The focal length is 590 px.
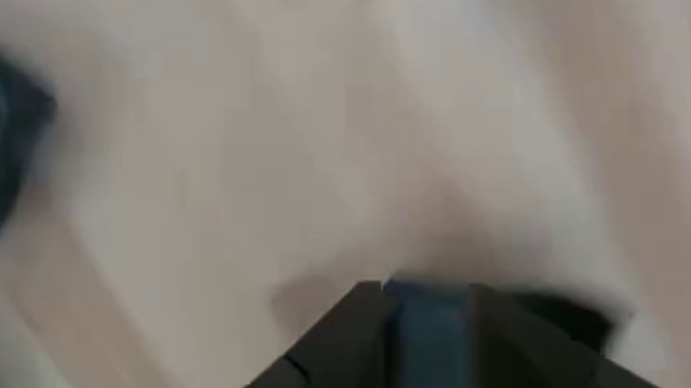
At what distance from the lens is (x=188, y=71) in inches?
8.79

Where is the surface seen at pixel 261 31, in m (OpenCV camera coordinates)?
(-0.030, -0.059, 0.219)

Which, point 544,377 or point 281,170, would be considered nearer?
point 544,377

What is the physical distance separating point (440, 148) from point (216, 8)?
0.319 ft

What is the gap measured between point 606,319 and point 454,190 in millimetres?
84

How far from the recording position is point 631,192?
0.228 m

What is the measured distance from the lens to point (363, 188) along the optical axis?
0.231 meters

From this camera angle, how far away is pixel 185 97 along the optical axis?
0.225 meters

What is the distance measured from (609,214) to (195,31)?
17.2 cm

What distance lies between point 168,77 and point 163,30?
0.056 ft

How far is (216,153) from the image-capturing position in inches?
9.04

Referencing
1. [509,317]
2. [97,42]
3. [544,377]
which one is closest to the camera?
[544,377]

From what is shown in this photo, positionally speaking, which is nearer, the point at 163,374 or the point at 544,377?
the point at 544,377

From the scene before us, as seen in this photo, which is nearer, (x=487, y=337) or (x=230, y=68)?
(x=487, y=337)

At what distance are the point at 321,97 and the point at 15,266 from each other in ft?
0.463

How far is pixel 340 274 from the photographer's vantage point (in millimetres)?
238

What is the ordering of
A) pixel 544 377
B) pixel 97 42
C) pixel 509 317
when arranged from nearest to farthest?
pixel 544 377 → pixel 509 317 → pixel 97 42

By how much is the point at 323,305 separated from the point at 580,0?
151mm

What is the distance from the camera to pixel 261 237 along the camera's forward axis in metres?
0.236

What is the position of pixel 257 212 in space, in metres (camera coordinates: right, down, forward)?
(-0.034, 0.007, 0.234)

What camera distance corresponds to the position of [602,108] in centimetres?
22.1

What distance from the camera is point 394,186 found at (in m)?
0.230

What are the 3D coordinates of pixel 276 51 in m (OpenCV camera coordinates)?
(-0.025, -0.052, 0.221)
